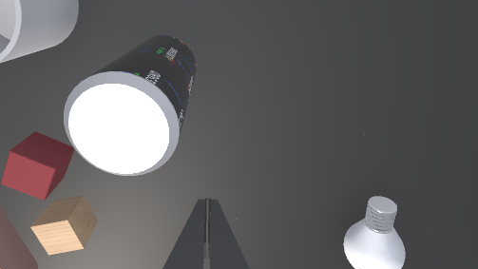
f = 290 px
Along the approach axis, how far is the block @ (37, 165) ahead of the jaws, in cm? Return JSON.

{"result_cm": 10.1}

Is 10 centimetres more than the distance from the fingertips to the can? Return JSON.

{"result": true}

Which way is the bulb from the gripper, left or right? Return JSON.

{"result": "right"}

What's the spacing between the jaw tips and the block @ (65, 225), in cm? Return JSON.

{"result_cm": 20.5}

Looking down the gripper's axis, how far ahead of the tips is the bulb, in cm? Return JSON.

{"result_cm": 8.8}

